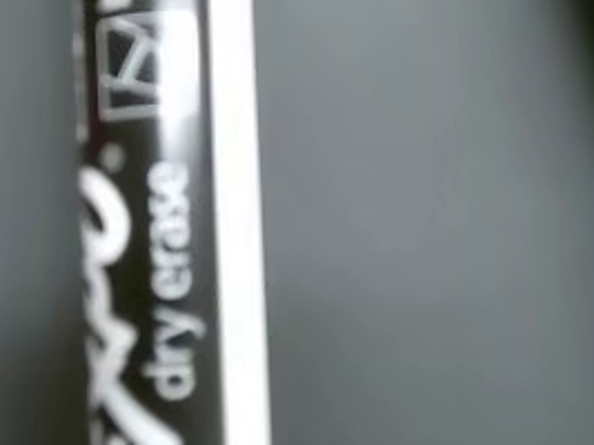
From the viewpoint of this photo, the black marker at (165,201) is 65 millimetres away.
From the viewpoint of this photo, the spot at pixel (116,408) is 67 millimetres away.
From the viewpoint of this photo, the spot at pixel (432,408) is 97 millimetres away.
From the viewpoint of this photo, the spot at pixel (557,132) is 93 millimetres away.
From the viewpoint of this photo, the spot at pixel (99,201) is 66 millimetres away.
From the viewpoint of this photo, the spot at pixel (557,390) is 97 millimetres away.
